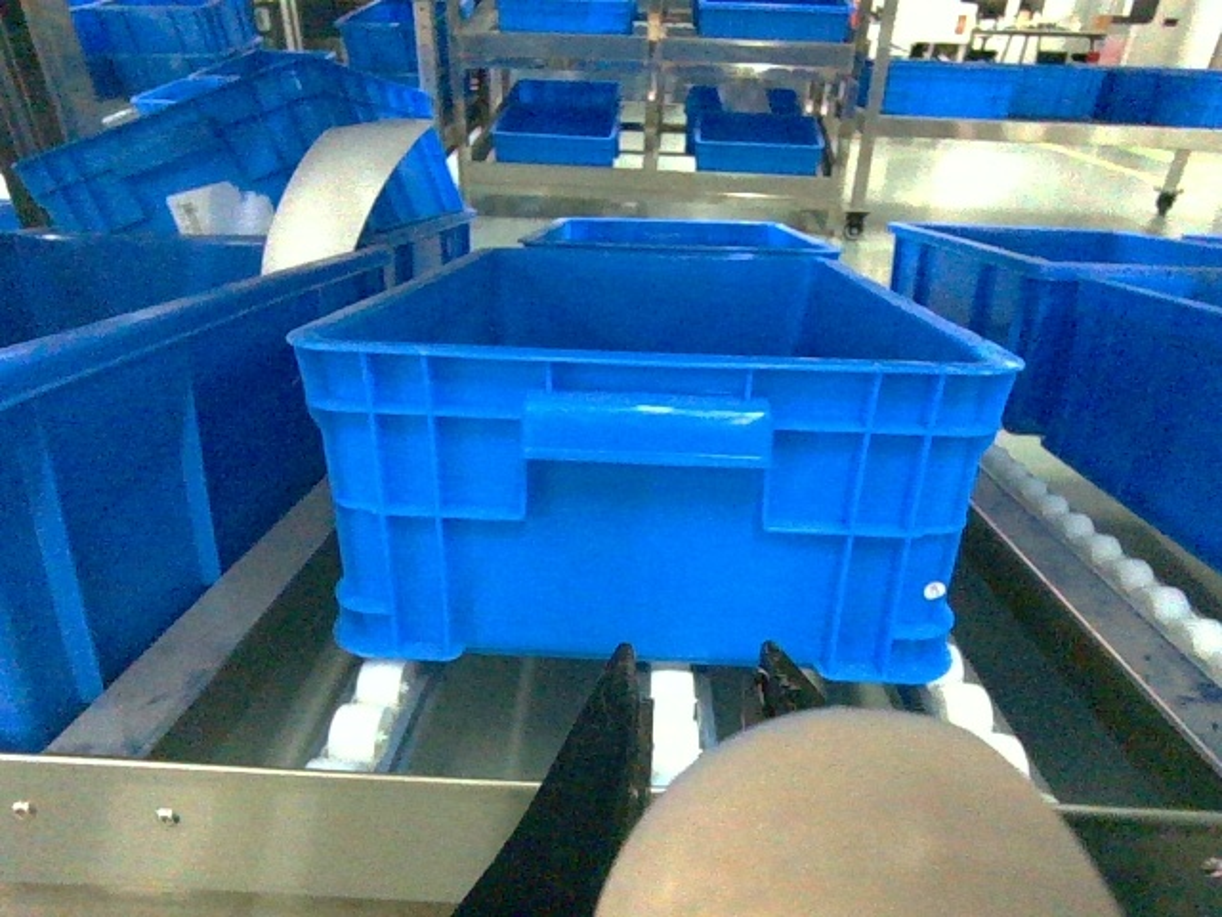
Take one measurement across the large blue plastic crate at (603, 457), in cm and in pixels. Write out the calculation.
Actual size ≈ 28.4 cm
Opposite edges: (326, 444), (974, 475)
Size in pixels = √((974 − 326)² + (475 − 444)²) = 649 px
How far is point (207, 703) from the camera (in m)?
0.348
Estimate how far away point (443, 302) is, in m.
0.557
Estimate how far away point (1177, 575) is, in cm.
51.6
